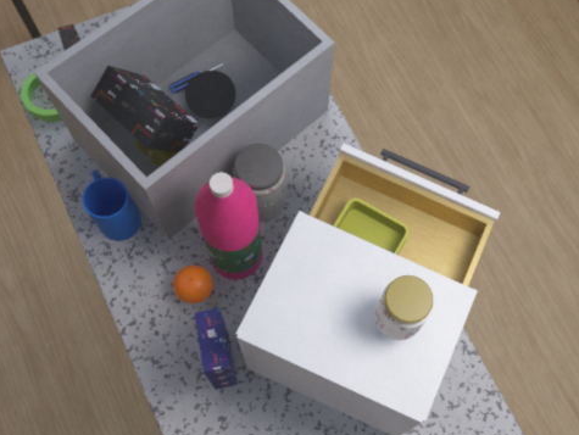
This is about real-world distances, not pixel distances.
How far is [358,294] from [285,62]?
53.5 cm

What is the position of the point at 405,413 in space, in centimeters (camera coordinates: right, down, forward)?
(15.1, 25.6, 94.7)

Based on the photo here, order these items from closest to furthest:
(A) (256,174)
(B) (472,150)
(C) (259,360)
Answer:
1. (C) (259,360)
2. (A) (256,174)
3. (B) (472,150)

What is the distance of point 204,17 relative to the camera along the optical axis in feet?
4.41

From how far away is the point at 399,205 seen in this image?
113.6cm

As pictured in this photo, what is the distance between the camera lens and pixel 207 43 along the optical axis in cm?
141.6

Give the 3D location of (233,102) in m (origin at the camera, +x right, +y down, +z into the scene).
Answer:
(-0.101, -0.208, 1.362)

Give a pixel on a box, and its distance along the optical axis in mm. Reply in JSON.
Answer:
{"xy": [216, 349], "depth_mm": 1053}

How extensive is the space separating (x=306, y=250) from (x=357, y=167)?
162 millimetres

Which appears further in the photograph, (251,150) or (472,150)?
(472,150)

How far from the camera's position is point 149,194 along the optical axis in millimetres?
1111

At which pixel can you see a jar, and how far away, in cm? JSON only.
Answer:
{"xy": [262, 178], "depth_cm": 117.4}

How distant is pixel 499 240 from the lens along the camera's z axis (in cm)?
215.1

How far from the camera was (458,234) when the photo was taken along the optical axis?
3.669 ft

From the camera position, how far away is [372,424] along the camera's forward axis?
116.1 cm

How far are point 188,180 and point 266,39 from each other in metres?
0.34

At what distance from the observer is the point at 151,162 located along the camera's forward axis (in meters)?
1.34

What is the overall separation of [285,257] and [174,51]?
52.6 cm

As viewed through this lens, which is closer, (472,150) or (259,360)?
(259,360)
